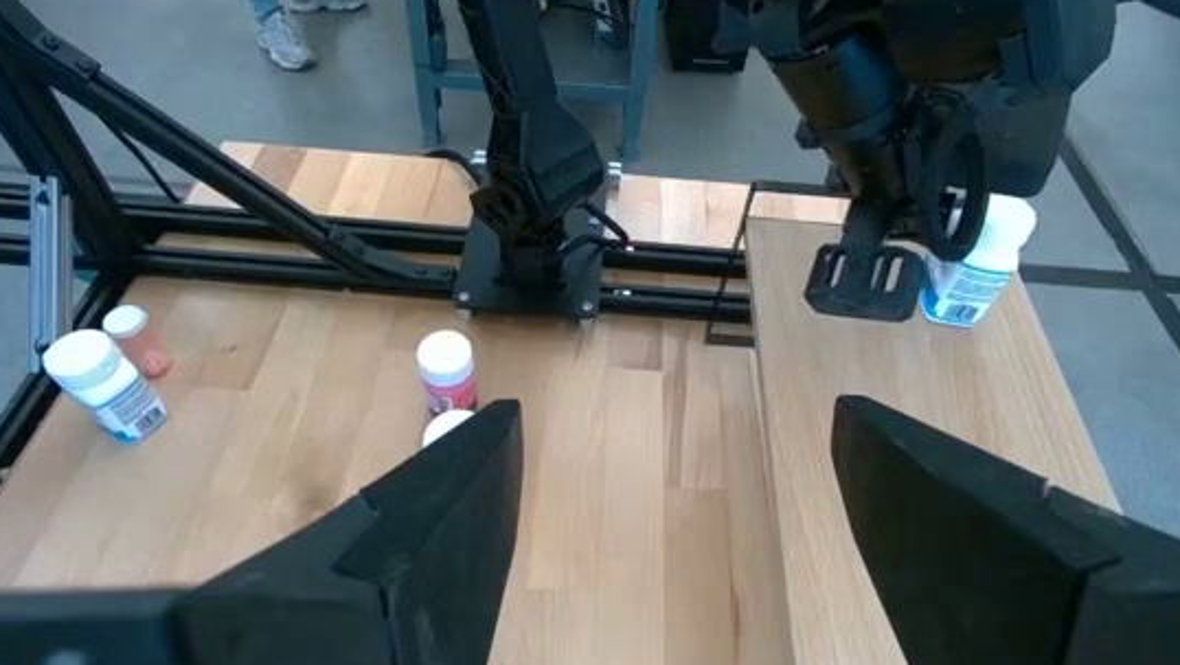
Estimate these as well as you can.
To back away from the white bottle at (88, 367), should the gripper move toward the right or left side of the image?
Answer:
right
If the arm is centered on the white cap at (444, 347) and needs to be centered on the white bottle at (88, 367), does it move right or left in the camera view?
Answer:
left
